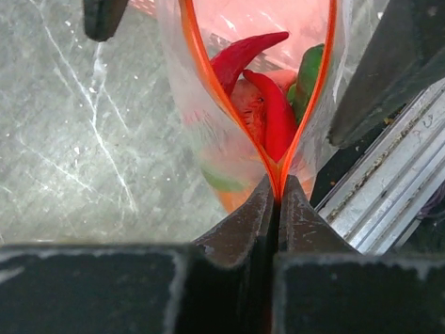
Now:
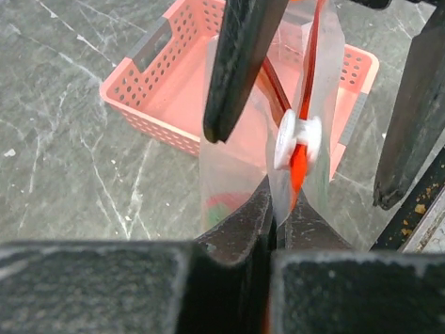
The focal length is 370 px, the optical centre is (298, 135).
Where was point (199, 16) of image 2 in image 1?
out of view
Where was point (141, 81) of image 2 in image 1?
out of view
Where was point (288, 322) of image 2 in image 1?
on the gripper
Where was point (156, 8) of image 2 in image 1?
out of view
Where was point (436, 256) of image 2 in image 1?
on the gripper
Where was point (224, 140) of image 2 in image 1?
moved
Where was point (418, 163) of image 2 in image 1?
moved
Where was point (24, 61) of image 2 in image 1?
out of view
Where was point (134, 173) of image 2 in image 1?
hidden
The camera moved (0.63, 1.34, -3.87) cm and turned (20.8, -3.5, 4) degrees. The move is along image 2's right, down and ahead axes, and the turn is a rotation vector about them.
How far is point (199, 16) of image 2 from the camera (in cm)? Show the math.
Match in image 1: out of view, so can't triangulate
Depth by eye ≈ 54.7 cm
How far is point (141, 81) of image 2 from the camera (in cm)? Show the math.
Match in image 1: out of view, so can't triangulate
Depth by eye ≈ 48.9 cm
